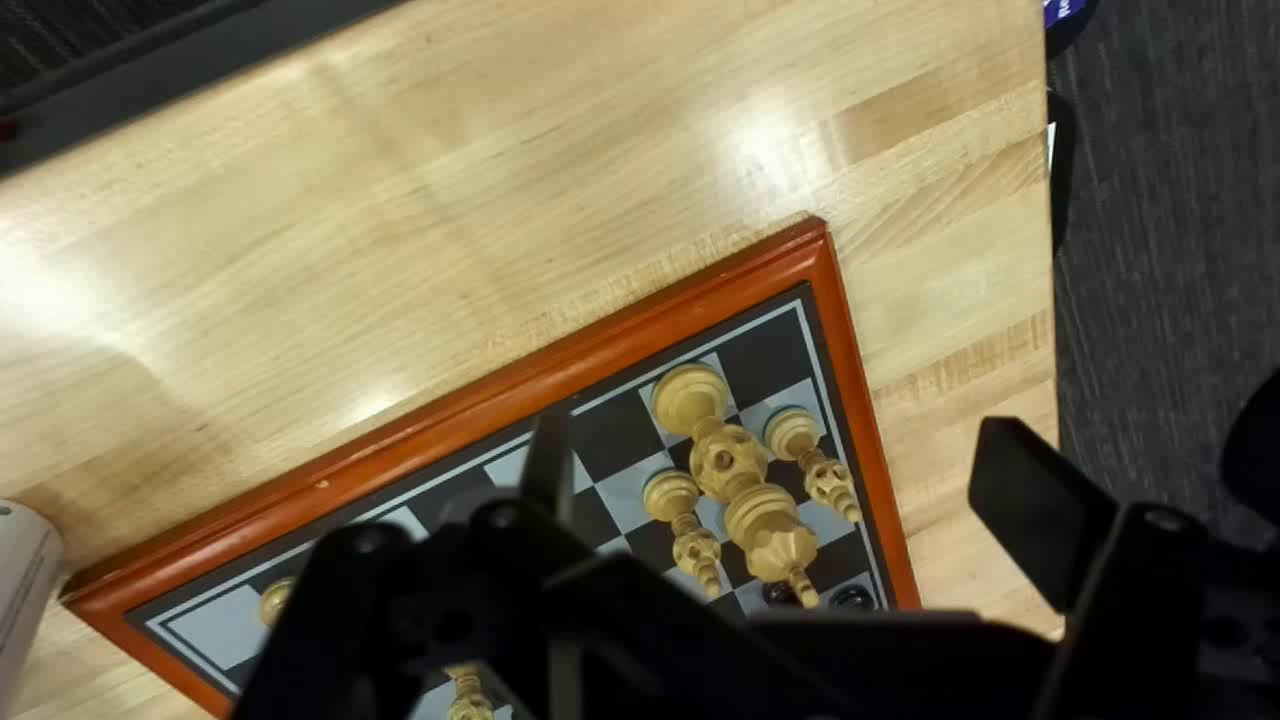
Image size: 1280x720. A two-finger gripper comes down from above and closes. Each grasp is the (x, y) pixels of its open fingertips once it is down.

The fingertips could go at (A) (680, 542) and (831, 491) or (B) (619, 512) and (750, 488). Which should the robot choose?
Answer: A

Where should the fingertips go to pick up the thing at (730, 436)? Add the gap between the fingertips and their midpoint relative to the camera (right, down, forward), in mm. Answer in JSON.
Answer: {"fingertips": [[697, 538], [812, 509]], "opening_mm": 48, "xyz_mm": [44, 63, 284]}

